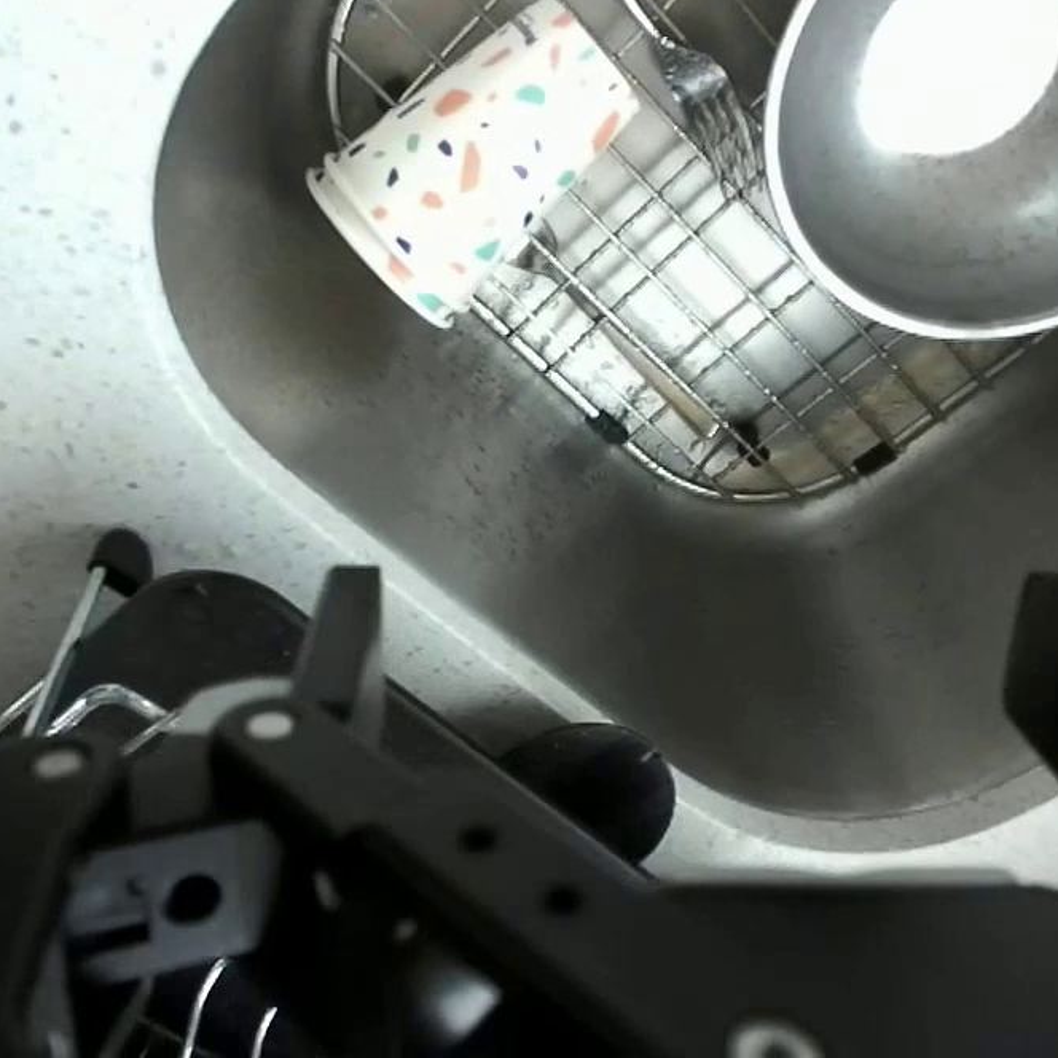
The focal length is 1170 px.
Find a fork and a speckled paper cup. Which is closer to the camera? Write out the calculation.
Fork: pixel (708, 102), depth ≈ 51.5 cm
Speckled paper cup: pixel (485, 158), depth ≈ 45.2 cm
Compare the depths: 45.2 < 51.5
Closer to the camera: speckled paper cup
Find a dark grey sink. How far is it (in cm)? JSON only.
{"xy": [485, 467], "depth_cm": 50.5}
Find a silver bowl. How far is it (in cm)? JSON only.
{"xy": [1028, 214], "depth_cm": 50.5}
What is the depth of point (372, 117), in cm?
53.1
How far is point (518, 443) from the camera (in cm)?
54.1
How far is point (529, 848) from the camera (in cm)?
9.1
